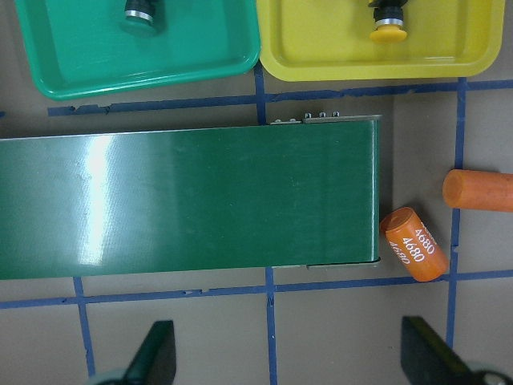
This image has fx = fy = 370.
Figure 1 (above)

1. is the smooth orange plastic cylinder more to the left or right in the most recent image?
right
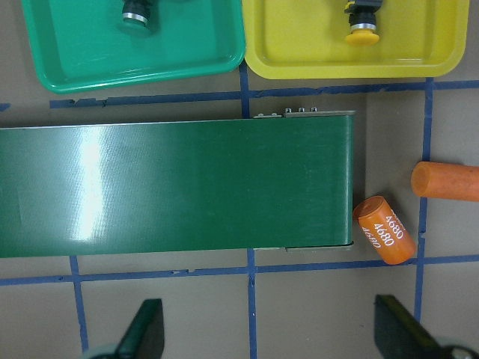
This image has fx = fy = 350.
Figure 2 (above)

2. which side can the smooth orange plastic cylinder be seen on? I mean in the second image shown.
right
